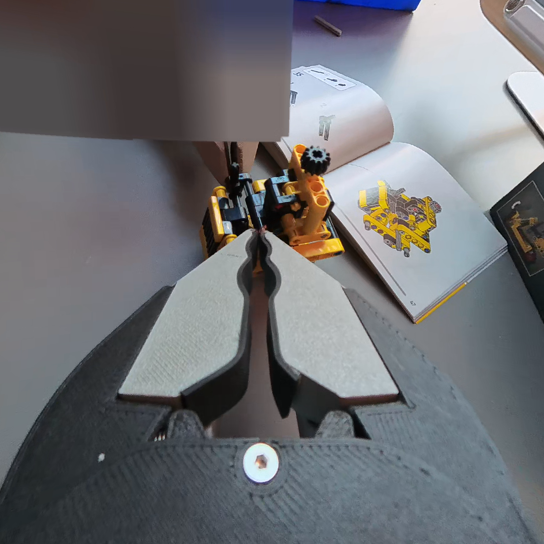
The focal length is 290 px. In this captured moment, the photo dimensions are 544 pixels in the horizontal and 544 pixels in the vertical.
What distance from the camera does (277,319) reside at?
0.278 ft

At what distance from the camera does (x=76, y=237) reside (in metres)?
0.178

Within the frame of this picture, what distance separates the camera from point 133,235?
0.184 metres

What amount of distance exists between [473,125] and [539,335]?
194mm

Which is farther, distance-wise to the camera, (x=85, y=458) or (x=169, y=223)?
(x=169, y=223)

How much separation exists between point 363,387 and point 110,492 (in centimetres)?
5.1

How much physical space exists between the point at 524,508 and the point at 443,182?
0.626ft

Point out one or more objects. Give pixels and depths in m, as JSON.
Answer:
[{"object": "loose brown axle", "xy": [327, 25], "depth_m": 0.315}, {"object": "model", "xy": [304, 213], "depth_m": 0.149}, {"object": "thin black axle", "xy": [253, 211], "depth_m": 0.153}]

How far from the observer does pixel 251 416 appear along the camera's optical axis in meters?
0.149

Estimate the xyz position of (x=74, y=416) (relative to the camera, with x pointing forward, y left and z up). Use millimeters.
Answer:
(60, 41, -29)

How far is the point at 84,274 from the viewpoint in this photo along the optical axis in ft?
0.555

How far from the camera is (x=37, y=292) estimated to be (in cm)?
16.1

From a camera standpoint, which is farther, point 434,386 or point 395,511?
point 434,386

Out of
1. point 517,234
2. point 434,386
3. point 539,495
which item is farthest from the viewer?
point 517,234

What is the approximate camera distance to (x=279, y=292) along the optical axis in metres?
0.095

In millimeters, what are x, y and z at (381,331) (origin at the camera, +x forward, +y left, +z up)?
(83, -30, -16)

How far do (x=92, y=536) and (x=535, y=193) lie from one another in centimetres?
25.7

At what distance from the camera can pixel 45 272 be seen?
0.166 meters
